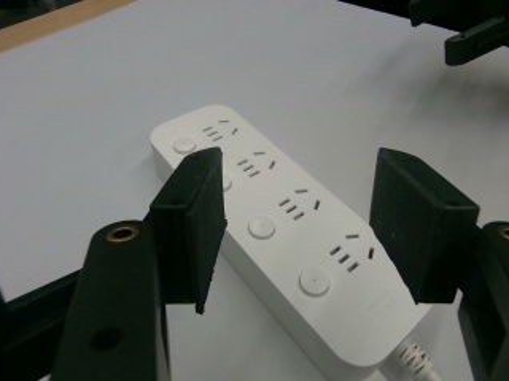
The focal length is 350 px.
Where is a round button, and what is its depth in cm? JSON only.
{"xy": [314, 281], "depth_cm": 17.0}
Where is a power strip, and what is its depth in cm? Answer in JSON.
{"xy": [301, 250], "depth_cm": 18.4}
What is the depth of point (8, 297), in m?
0.190
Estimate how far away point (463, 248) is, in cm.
8.0
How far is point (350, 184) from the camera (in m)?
0.260
